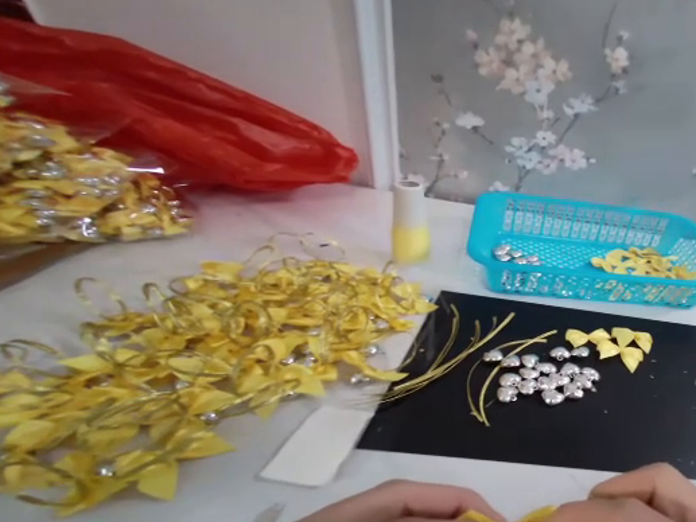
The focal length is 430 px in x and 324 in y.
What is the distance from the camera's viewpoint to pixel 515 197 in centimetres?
51.6

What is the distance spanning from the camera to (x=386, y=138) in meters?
0.621

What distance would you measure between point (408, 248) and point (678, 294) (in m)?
0.297

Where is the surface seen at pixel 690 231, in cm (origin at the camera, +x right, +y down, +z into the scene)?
(38.5, -6.4, 42.3)

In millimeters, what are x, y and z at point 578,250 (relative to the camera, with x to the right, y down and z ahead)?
(260, -27, 486)

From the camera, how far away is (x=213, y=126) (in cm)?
54.4

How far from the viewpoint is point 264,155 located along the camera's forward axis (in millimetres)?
543

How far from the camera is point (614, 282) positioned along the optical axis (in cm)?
40.9

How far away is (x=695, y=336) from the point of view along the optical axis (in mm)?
324

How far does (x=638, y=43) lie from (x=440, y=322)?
0.446 metres

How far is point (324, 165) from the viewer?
58.6cm

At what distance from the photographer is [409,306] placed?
1.320 ft

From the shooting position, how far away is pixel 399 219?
0.441m

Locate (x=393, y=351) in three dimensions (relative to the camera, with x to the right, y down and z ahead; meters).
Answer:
(0.029, 0.093, 0.357)
